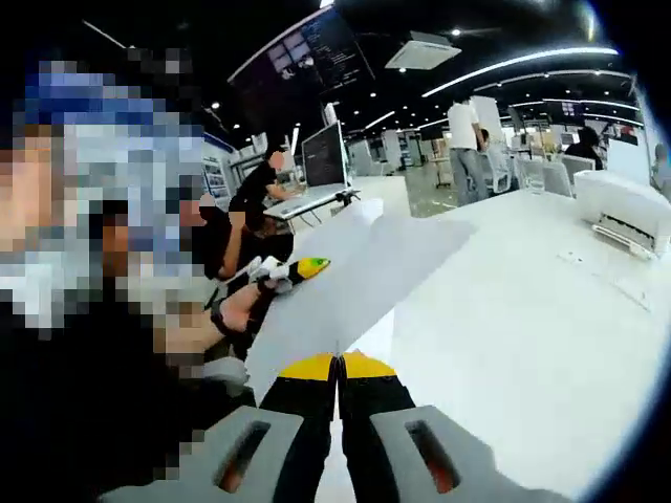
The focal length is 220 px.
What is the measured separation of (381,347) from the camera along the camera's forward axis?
26.3 cm

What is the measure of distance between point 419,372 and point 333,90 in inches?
32.30

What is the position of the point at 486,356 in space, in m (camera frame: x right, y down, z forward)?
(0.174, 0.118, 0.191)

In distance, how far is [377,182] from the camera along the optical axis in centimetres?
206.1

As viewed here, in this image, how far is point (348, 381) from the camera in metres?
0.08

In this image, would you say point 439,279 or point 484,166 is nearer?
point 439,279

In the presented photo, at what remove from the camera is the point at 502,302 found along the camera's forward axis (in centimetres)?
25.5

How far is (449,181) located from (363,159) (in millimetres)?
2481

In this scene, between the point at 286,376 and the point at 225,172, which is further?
the point at 225,172

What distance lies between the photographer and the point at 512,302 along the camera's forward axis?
0.809 ft

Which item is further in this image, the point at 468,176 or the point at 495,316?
the point at 468,176

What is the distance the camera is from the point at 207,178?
2.96 m

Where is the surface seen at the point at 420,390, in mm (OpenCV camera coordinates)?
(89, 143, 188)

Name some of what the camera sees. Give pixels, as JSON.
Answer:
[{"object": "white table", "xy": [524, 313]}, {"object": "white printer", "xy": [624, 203]}]

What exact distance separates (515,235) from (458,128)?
7.731 ft

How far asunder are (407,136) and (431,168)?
0.98 meters

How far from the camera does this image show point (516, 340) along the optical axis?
7.42 inches

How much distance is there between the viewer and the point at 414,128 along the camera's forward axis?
180.02 inches
